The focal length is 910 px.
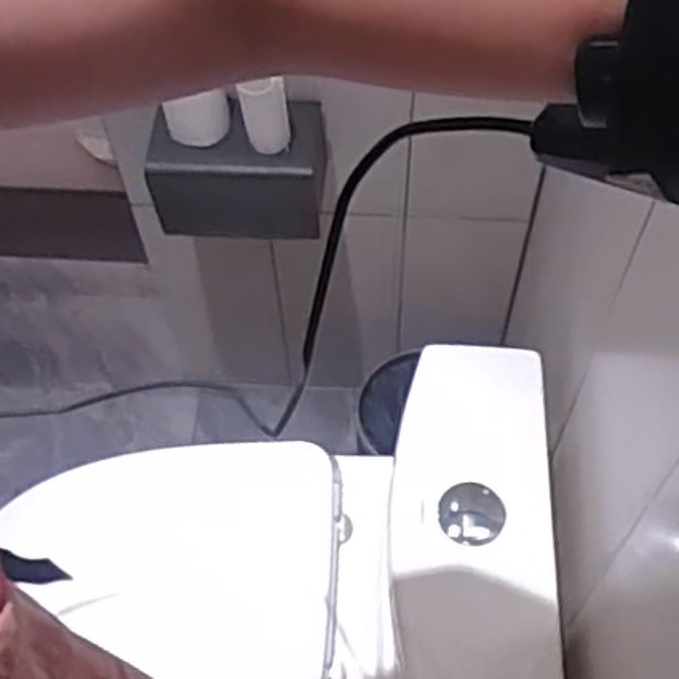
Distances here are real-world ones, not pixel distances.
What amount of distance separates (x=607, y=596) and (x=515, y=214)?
0.619m

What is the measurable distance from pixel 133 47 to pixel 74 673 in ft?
1.292

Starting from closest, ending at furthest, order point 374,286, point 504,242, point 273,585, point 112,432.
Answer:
point 273,585 → point 504,242 → point 374,286 → point 112,432

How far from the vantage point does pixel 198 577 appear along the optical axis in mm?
1086

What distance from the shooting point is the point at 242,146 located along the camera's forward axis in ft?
3.494

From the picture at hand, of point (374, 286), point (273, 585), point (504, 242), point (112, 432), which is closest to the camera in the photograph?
point (273, 585)

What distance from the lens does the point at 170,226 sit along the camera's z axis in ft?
3.774

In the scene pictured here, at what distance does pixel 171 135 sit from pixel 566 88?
87.9 centimetres

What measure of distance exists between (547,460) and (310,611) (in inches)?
13.48

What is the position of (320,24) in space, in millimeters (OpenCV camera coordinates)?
(-5, -87, 252)

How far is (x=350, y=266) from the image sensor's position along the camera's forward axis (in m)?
1.371

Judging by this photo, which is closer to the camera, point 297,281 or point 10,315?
point 297,281

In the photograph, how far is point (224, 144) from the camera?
1065 millimetres

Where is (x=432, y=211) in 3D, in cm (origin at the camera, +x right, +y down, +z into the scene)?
(12.8, -17.6, 125.0)

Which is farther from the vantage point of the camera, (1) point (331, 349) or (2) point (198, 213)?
(1) point (331, 349)

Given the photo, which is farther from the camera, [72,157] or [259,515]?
[72,157]

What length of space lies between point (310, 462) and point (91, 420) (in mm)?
650

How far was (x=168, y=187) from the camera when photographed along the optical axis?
1.107 meters

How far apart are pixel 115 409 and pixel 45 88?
4.735ft

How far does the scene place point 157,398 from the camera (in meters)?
1.643

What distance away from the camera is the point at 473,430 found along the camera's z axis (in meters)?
0.909

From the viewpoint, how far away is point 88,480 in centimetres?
113.7

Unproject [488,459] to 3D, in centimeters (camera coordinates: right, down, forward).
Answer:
(14.5, 11.7, 88.5)
